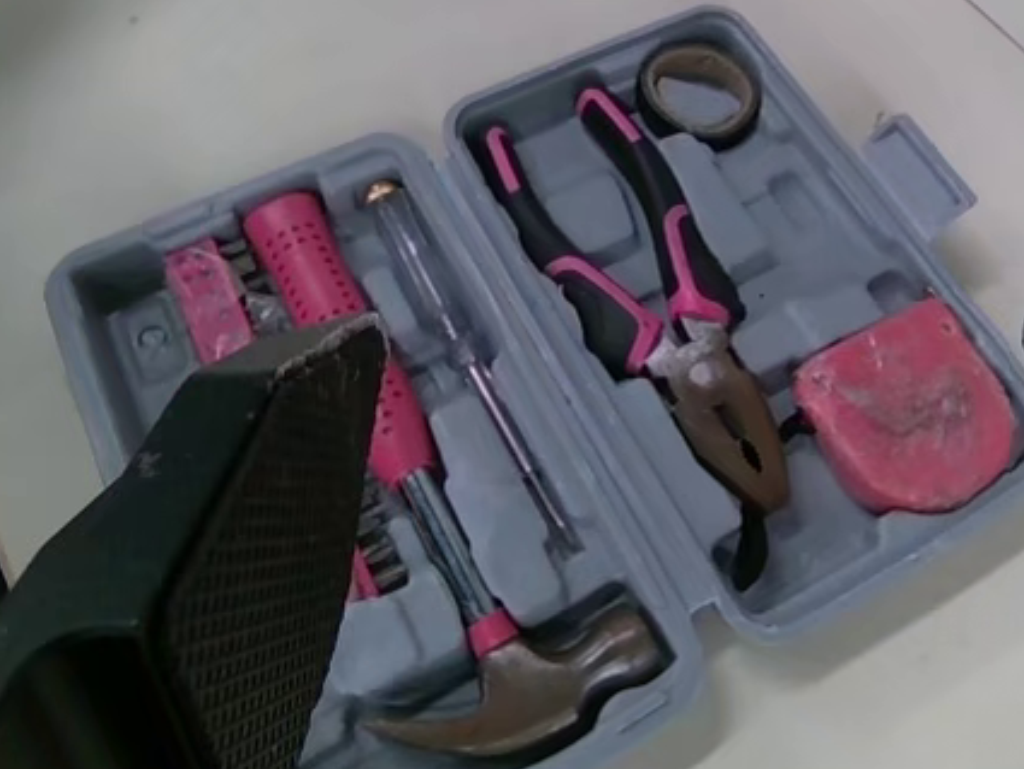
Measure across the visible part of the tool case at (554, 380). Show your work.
True span ≈ 19.4 cm
Edge pixels: (451, 113), (681, 709)
Apparent span = √((681 − 451)² + (709 − 113)²) = 639 px
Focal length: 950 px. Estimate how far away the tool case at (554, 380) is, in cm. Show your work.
Depth = focal length × true span / apparent span = 950 × 19.4 / 639 = 28.8 cm
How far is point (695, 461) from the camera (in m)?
0.272
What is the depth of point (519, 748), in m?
0.230
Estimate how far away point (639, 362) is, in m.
0.282
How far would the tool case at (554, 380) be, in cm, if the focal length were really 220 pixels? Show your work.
Depth = focal length × true span / apparent span = 220 × 19.4 / 639 = 6.7 cm
